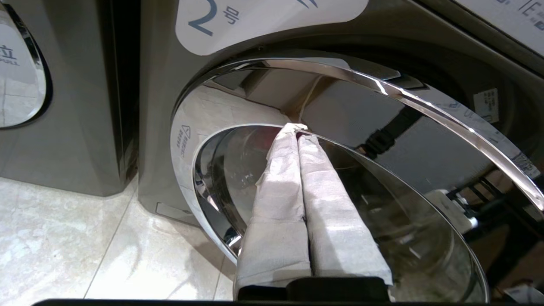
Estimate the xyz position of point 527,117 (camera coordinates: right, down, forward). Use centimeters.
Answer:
(32.1, -4.5, 35.4)

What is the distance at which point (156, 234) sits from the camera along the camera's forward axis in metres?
0.889

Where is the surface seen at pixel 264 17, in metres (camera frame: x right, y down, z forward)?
(-0.008, -0.138, 0.287)

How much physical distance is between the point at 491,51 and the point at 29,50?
0.558 metres

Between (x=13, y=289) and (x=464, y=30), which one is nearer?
(x=464, y=30)

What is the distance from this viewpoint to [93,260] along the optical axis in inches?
31.35

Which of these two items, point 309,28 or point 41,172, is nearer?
point 309,28

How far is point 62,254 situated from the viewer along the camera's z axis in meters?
0.776

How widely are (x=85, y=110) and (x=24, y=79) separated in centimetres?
9.4

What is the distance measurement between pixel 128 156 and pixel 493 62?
0.803m

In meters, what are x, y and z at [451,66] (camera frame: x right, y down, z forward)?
(0.194, -0.094, 0.305)

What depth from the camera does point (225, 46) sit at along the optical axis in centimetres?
32.7

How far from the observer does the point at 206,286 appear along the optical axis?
0.875 metres

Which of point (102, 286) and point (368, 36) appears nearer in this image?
point (368, 36)

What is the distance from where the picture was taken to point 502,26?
25.7 centimetres

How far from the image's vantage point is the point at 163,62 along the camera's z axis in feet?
1.197

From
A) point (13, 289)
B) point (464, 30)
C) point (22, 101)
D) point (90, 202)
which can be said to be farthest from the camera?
point (90, 202)

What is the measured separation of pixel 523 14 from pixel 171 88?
39.5 centimetres

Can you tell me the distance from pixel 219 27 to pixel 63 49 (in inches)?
9.45

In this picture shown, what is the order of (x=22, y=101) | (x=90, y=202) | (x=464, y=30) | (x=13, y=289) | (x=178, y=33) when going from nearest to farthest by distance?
(x=464, y=30) → (x=178, y=33) → (x=22, y=101) → (x=13, y=289) → (x=90, y=202)

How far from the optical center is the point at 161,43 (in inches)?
13.41

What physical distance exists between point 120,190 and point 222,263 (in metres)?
0.401

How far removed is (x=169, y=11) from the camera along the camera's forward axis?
0.990ft
